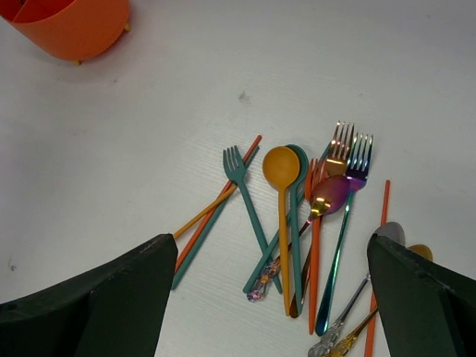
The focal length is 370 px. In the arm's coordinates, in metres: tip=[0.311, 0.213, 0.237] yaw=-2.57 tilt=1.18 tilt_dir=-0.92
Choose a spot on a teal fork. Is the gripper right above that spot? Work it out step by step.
Teal fork: pixel (358, 169)
Going straight down, the gripper lands at: (317, 283)
Error right in the picture ≈ 0.049 m
Error up in the picture ≈ 0.117 m
Picture right, in the arm's axes = (cos(yaw), sin(yaw)) = (cos(-2.57), sin(-2.57)) = (-0.841, -0.541)
Picture up, in the arm's axes = (-sin(yaw), cos(yaw)) = (0.541, -0.841)
Move = error right * picture right + error up * picture up = 0.049 * (-0.841, -0.541) + 0.117 * (0.541, -0.841) = (0.022, -0.125) m
Goal = tip + move = (0.311, 0.213) + (0.022, -0.125) = (0.333, 0.088) m
Distance to move = sqrt(0.022^2 + (-0.125)^2) = 0.127 m
Lined up (within 0.02 m)? 0.127 >= 0.02, so no
